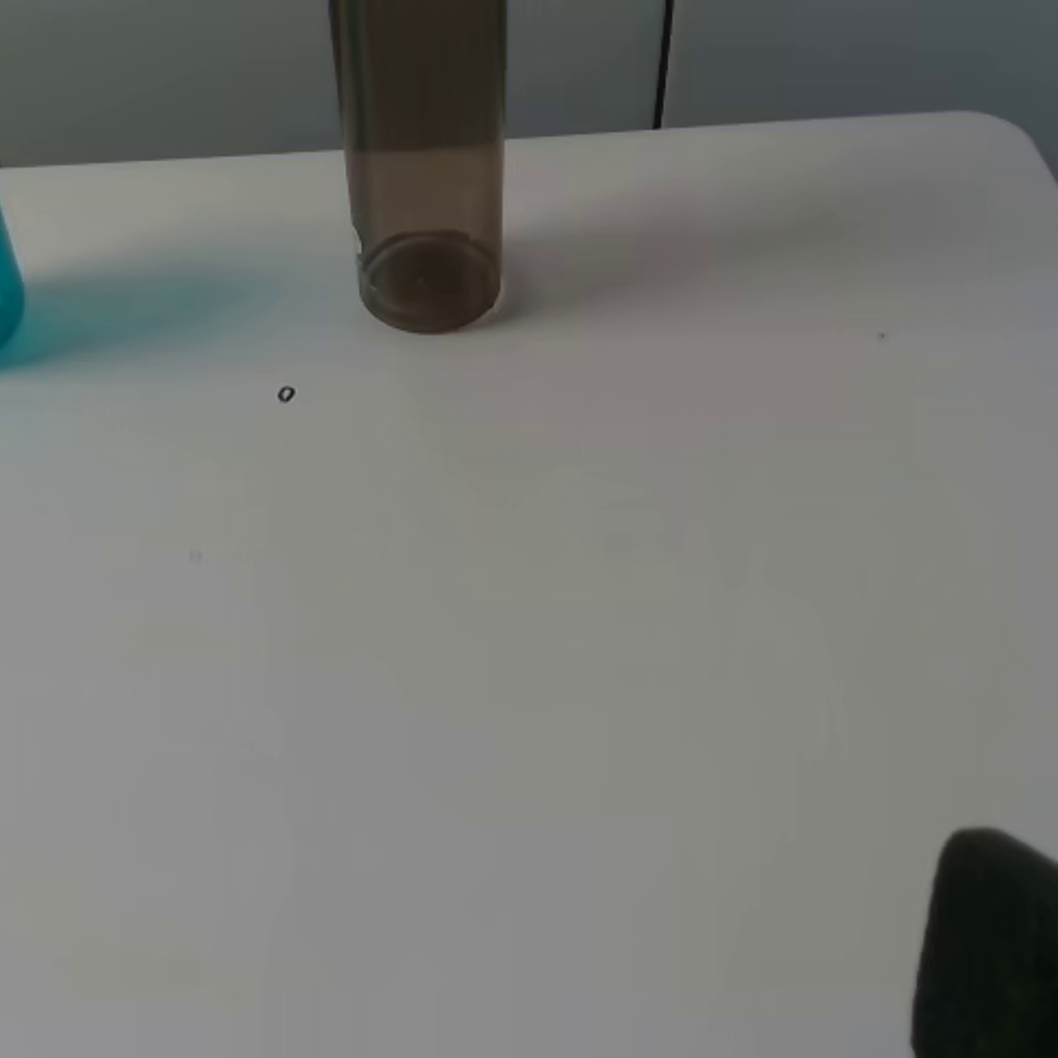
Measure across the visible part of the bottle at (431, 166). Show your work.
Real size ≈ 5.8 cm
Edges: (347, 166), (501, 166)
Size in the image = 501 - 347 = 154 px
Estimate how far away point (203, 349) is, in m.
0.559
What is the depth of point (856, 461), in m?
0.488
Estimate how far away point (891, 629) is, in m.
0.435
